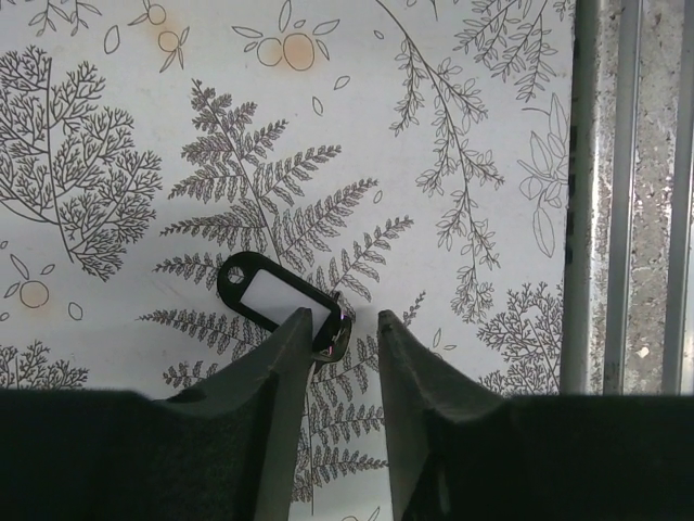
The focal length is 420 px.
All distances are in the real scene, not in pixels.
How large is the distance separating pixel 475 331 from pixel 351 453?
6.8 centimetres

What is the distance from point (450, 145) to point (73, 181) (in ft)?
0.44

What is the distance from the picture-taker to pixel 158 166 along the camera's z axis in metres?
0.14

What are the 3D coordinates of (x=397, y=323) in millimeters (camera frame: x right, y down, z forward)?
(14, 17, 128)

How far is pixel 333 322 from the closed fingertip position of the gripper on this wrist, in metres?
0.006

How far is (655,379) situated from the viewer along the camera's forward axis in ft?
0.60

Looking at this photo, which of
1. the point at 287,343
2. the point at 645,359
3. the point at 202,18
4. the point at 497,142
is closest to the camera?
the point at 287,343

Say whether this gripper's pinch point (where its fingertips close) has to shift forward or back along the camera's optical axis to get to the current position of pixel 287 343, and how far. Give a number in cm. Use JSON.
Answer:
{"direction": "back", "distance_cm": 4.0}

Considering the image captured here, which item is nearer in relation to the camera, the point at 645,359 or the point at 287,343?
the point at 287,343

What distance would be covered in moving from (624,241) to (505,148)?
0.219ft

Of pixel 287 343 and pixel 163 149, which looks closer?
pixel 287 343

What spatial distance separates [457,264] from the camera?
0.16 meters

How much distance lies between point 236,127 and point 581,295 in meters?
0.15

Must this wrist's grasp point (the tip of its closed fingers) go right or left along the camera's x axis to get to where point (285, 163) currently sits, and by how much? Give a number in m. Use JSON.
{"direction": "left", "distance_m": 0.019}

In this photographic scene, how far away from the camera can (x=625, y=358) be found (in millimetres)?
180

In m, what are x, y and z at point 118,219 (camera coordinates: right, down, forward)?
(-0.078, -0.016, 0.142)

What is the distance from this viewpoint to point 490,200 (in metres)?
0.16

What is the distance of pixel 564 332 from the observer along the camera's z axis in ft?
0.58

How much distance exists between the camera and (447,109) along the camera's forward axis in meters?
0.16

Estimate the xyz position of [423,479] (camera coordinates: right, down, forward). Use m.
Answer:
(0.011, 0.031, 0.061)

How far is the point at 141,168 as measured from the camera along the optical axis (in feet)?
0.47

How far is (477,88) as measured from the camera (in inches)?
6.25

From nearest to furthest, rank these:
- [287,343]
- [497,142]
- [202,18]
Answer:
[287,343]
[202,18]
[497,142]

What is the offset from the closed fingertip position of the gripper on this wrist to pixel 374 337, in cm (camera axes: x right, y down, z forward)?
(1.3, 0.8, 1.1)

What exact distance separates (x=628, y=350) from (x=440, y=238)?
99 millimetres

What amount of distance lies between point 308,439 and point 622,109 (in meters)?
0.18

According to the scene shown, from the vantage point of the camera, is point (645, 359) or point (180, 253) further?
point (645, 359)
